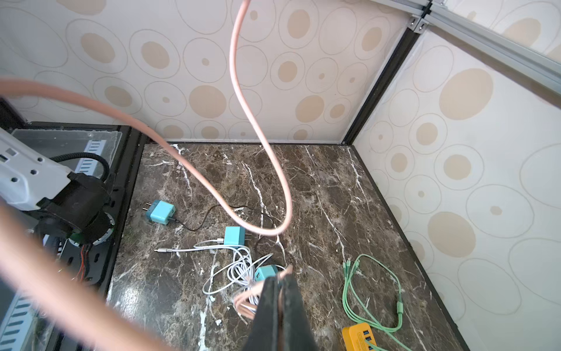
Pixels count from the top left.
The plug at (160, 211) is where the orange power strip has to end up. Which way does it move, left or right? left
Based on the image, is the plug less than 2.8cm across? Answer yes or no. No.
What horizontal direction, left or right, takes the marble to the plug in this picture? left
